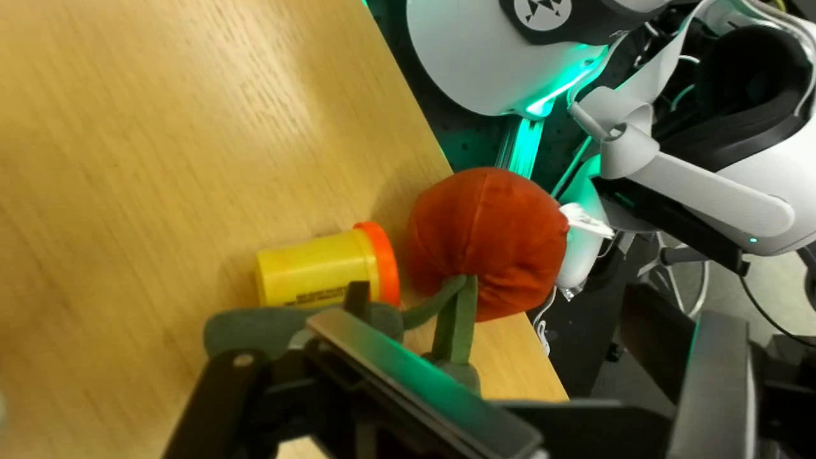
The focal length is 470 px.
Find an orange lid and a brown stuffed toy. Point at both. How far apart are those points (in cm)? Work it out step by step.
Orange lid: pixel (384, 252), depth ≈ 20.5 cm
Brown stuffed toy: pixel (488, 227), depth ≈ 20.7 cm
Offset in the image plane ≈ 4.8 cm
Depth offset = 20.7 - 20.5 = 0.2 cm
Distance = √(offset in the image plane² + depth offset²) = √(4.8² + 0.2²) = 4.8 cm
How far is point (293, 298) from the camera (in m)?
0.190
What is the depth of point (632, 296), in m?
0.156
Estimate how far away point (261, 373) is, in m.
0.100
